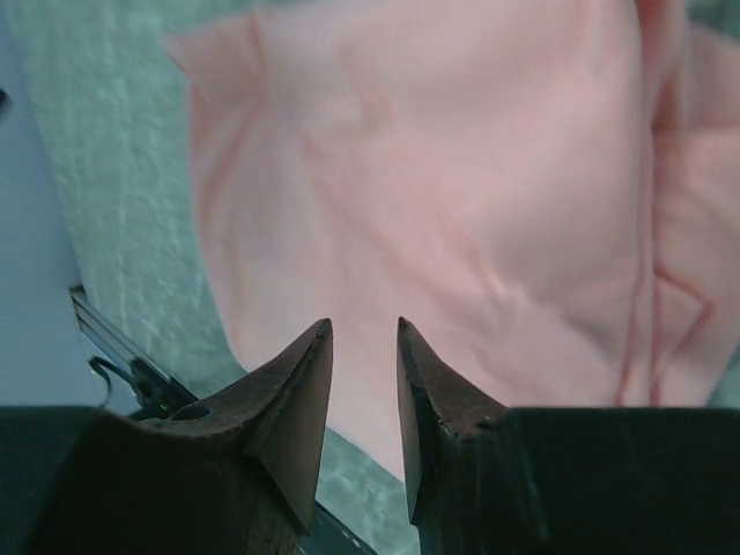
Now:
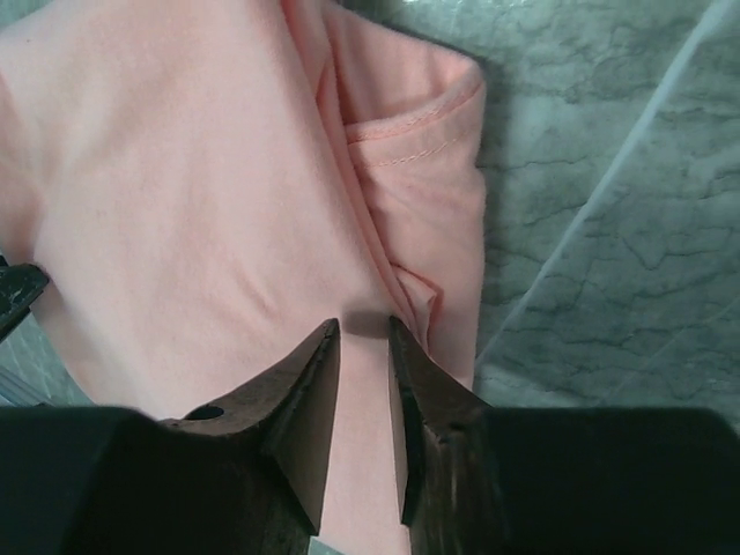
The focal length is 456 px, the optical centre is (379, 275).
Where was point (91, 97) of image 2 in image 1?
[370, 74]
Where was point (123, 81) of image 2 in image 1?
[415, 63]
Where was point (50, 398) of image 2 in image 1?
[148, 354]
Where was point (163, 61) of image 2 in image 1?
[472, 49]
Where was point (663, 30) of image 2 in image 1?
out of view
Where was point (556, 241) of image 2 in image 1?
out of view
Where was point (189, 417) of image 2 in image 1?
on the gripper
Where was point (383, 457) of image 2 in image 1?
hidden
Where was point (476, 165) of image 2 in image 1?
out of view
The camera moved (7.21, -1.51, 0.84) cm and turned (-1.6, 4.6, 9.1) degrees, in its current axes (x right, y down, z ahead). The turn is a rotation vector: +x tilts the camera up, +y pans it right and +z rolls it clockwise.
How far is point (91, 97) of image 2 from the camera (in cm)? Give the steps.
In image 1: (370, 74)
Lens distortion: small
Without the rotation = (370, 74) rotated by (1.6, -4.6, -9.1) degrees = (300, 64)
Disparity in x = 300 - 91 = 209 px
Pixels from centre = 300 - 379 = -79 px
Depth = (focal length * move right - pixels from centre * move ahead) / disparity = (456 * 7.21 - (-79) * 0.84) / 209 = (3287.76 - (-66.36)) / 209 = 3354.12 / 209 = 16.0 cm
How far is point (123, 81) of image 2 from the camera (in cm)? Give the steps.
In image 1: (415, 63)
Lens distortion: small
Without the rotation = (415, 63) rotated by (1.6, -4.6, -9.1) degrees = (343, 47)
Disparity in x = 343 - 123 = 220 px
Pixels from centre = 343 - 379 = -36 px
Depth = (focal length * move right - pixels from centre * move ahead) / disparity = (456 * 7.21 - (-36) * 0.84) / 220 = (3287.76 - (-30.24)) / 220 = 3318 / 220 = 15.1 cm
